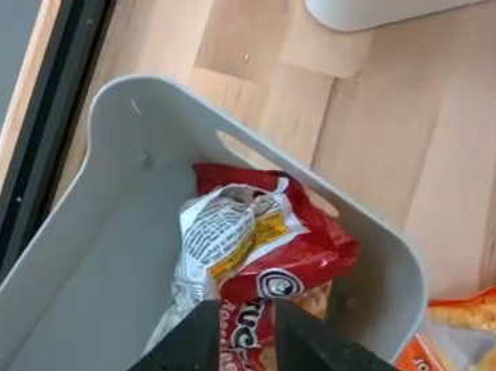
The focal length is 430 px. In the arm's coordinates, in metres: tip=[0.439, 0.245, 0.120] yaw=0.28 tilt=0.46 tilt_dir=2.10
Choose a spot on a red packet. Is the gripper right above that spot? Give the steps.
Red packet: pixel (265, 266)
Spot straight below the gripper: (251, 310)
Error right in the image ≈ 0.004 m
Error up in the image ≈ 0.014 m
Image right, in the arm's axes = (cos(yaw), sin(yaw)) = (cos(0.28), sin(0.28)) = (0.961, 0.276)
Image up, in the arm's axes = (-sin(yaw), cos(yaw)) = (-0.276, 0.961)
Move = error right · image right + error up · image up = 0.004 · (0.961, 0.276) + 0.014 · (-0.276, 0.961) = (0.000, 0.015) m
Target = tip + move = (0.439, 0.245) + (0.000, 0.015) = (0.439, 0.260) m
Distance to move = √(0.000² + 0.015²) = 0.015 m
Lined up (within 0.02 m)? 0.015 < 0.02, so yes
